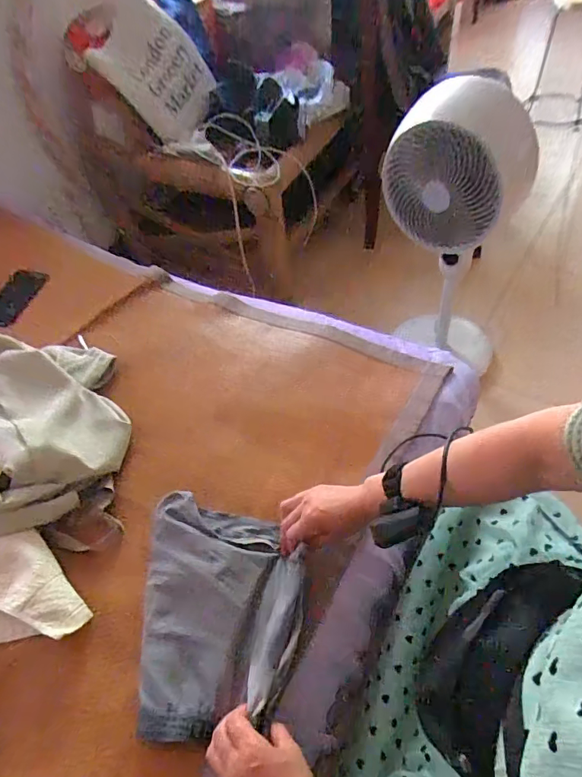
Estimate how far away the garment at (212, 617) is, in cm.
57.6
